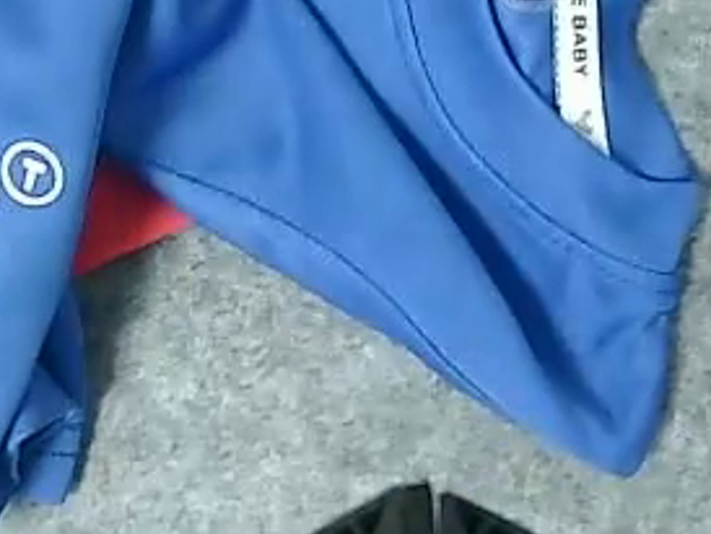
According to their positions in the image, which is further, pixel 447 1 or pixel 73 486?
pixel 73 486

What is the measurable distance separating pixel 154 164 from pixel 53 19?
0.04m

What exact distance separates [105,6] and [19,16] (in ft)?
0.05

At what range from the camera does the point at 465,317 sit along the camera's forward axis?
0.802 feet

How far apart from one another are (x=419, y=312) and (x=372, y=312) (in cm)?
1.3

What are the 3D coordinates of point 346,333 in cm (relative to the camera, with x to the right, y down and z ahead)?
(-0.2, 1.5, 26.9)

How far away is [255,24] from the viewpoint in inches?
9.87

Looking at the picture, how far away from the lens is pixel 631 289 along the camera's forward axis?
244 mm

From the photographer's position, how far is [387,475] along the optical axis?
26.5 centimetres

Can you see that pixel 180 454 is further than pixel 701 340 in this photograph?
Yes

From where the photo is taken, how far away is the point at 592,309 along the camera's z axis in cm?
24.8

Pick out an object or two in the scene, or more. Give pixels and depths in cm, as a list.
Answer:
- blue shirt (195, 58): 24.7 cm

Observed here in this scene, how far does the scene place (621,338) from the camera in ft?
0.81

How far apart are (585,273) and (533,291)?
13mm

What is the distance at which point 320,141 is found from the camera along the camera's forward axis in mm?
253

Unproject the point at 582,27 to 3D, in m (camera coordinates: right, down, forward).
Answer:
(0.046, -0.049, 0.238)

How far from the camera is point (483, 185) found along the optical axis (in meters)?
0.25
